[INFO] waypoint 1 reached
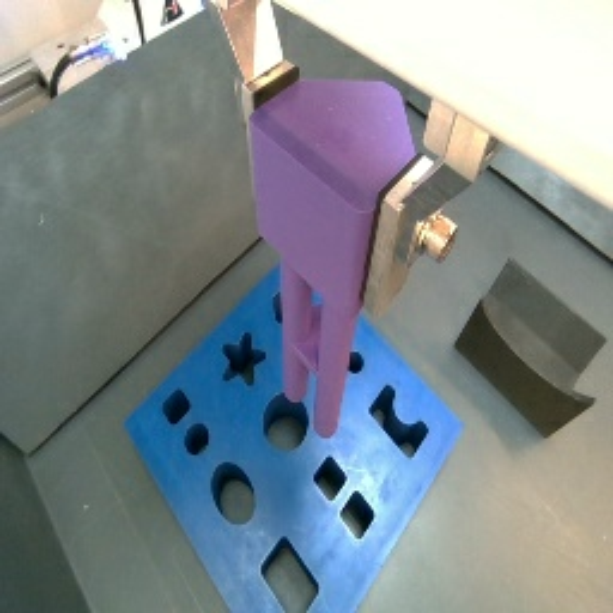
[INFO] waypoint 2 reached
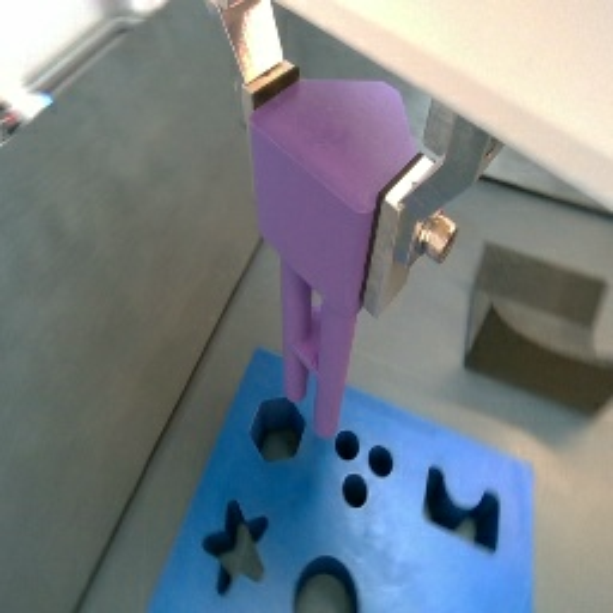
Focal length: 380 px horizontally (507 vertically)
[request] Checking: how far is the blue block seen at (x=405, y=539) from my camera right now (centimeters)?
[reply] 25.6cm
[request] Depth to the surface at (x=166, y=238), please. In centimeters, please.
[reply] 36.1cm
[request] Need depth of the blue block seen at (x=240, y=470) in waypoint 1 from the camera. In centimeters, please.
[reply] 34.4cm
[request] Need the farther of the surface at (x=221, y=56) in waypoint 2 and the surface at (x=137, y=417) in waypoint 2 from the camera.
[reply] The surface at (x=221, y=56) in waypoint 2
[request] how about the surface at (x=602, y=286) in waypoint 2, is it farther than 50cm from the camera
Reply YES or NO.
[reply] NO
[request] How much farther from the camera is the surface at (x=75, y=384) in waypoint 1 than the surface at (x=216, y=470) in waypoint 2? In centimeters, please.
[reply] 11.4cm
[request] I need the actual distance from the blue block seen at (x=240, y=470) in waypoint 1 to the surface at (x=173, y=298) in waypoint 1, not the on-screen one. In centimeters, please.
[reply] 18.5cm
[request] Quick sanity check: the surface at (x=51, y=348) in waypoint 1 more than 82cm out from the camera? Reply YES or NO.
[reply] NO
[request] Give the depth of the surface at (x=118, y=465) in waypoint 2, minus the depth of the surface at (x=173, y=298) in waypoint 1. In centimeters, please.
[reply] -13.3cm
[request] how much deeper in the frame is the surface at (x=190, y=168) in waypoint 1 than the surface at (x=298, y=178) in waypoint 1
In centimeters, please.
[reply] 29.8cm
